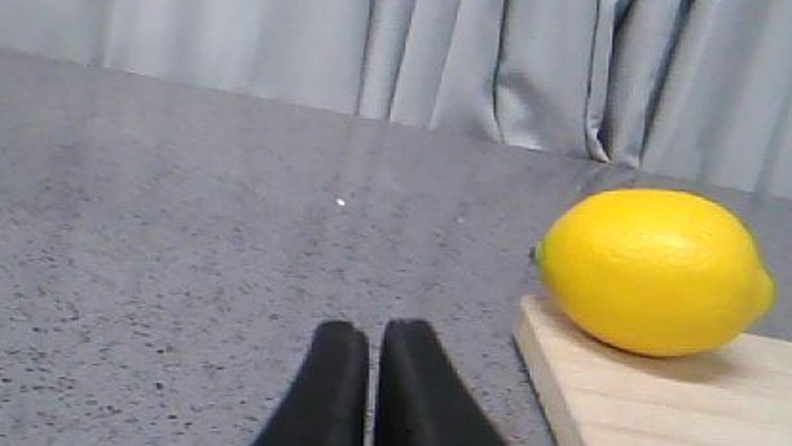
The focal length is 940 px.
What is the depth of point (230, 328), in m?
0.375
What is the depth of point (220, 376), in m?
0.341
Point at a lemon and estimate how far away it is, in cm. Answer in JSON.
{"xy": [657, 272], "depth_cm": 35.8}
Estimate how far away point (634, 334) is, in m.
0.367
